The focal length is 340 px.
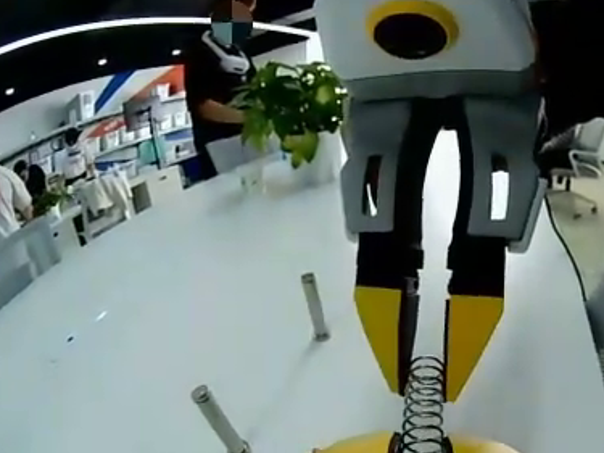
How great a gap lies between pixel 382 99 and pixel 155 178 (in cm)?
301.8

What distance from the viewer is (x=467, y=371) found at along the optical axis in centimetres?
10.5

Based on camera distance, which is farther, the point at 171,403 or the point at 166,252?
the point at 166,252

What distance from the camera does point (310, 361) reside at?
0.25 metres

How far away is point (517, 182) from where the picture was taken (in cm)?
10.7

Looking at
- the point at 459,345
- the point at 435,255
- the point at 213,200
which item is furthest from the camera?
the point at 213,200

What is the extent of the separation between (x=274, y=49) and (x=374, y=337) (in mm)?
5006

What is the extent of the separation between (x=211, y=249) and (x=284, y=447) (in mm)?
426

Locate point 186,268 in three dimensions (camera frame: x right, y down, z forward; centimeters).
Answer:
(-18.4, 5.7, 51.0)

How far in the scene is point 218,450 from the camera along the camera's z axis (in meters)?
0.18

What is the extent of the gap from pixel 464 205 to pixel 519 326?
17.8 cm

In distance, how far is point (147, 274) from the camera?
0.53m

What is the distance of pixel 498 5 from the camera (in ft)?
0.25

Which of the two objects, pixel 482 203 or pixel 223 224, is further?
pixel 223 224

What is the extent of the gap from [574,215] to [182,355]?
2.88m

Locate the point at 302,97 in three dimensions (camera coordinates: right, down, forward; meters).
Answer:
(-0.014, -0.287, 0.725)

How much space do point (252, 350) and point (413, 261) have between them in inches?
7.71

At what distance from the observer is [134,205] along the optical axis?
2.71 meters

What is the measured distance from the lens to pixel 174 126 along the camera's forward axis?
4.20 meters

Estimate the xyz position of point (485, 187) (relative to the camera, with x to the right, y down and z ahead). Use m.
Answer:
(0.067, -0.017, 0.113)

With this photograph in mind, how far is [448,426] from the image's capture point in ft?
0.53

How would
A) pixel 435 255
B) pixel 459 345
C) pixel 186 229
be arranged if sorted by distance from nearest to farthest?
pixel 459 345 < pixel 435 255 < pixel 186 229
